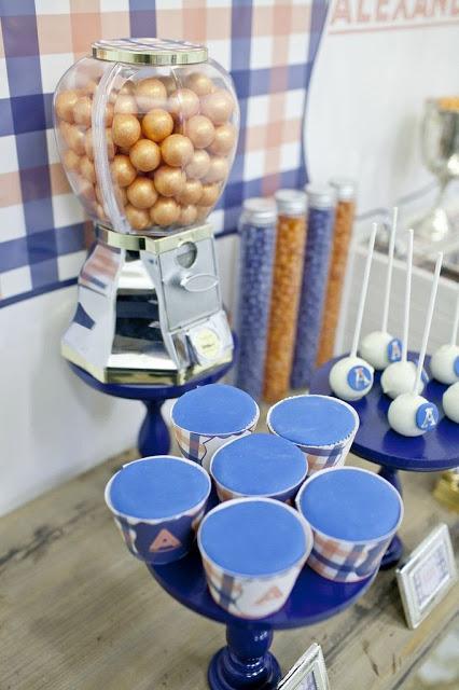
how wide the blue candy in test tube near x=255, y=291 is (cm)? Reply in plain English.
To grasp the blue candy in test tube near x=255, y=291, the gripper must open about 3.3 cm.
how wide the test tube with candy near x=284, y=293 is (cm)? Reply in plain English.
To grasp the test tube with candy near x=284, y=293, the gripper must open about 2.7 cm.
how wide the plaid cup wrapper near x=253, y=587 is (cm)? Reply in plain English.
To grasp the plaid cup wrapper near x=253, y=587, the gripper must open about 8.4 cm.
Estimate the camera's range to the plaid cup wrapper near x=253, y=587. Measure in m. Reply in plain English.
Measured from the camera, the plaid cup wrapper near x=253, y=587 is 0.743 m away.
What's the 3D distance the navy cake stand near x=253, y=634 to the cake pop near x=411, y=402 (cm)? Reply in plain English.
The distance of the navy cake stand near x=253, y=634 from the cake pop near x=411, y=402 is about 24.1 cm.
